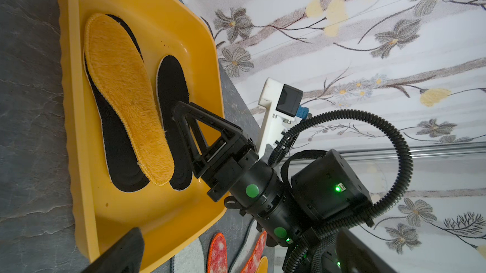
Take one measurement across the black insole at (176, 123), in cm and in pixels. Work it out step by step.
Actual span ≈ 23.1 cm
Opposite edges: (167, 56), (186, 187)
Span in the image = √((186 - 167)² + (187 - 56)²) = 132 px
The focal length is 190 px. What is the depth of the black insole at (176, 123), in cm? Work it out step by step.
Distance from the camera = focal length × actual span / span in the image = 190 × 23.1 / 132 = 33.2 cm
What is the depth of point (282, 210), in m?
0.21
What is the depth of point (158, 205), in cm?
30.4
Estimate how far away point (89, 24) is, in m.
0.23
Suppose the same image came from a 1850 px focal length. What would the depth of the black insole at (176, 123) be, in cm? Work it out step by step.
Distance from the camera = focal length × actual span / span in the image = 1850 × 23.1 / 132 = 323.8 cm
